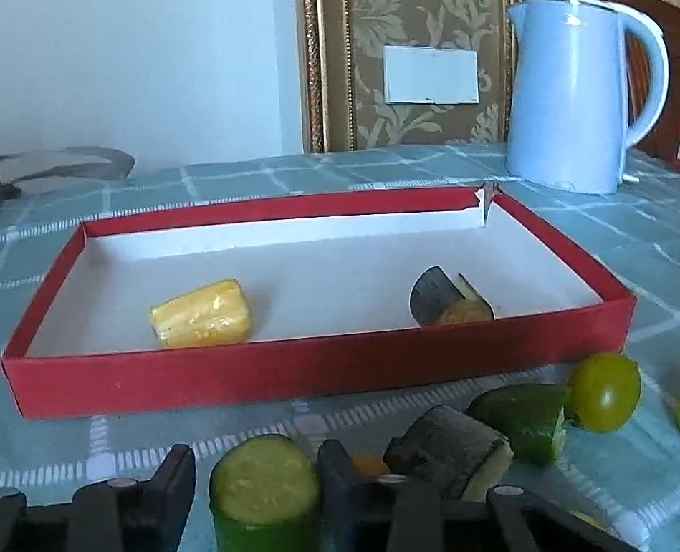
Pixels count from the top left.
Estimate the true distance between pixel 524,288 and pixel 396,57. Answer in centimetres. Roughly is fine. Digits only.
55
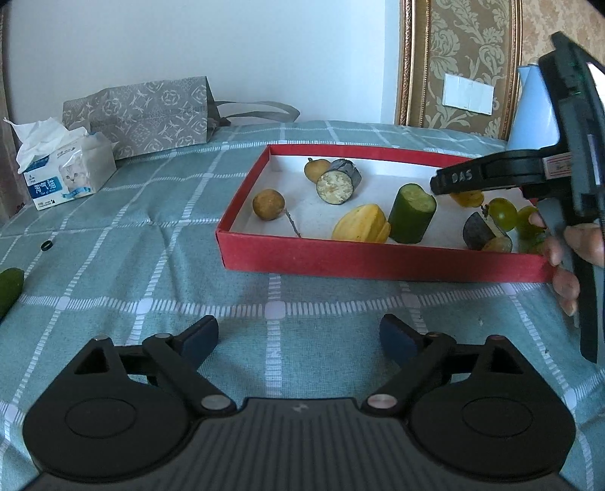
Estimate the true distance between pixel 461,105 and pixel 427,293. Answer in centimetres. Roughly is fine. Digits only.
68
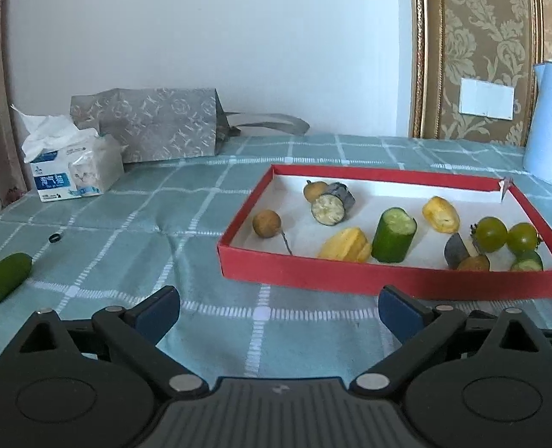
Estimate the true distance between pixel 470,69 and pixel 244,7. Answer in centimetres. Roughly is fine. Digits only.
58
